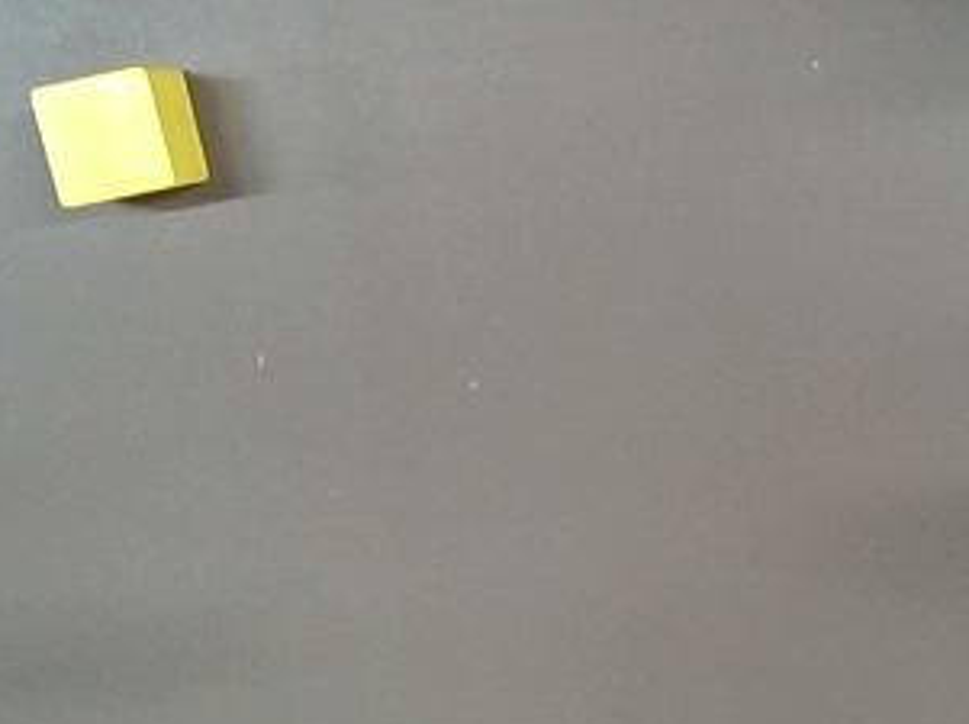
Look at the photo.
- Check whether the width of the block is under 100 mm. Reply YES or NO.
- YES
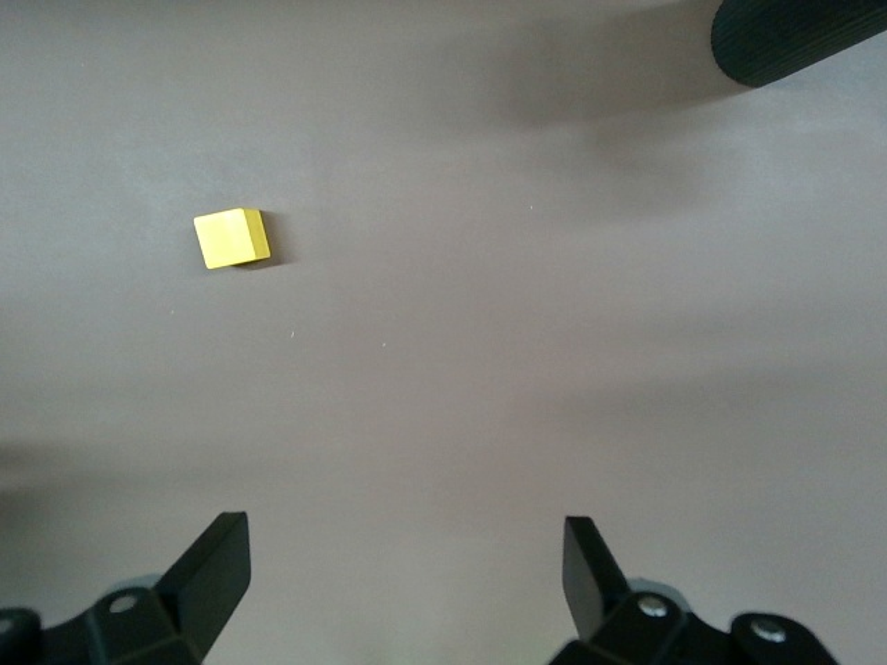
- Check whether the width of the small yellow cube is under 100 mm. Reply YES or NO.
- YES
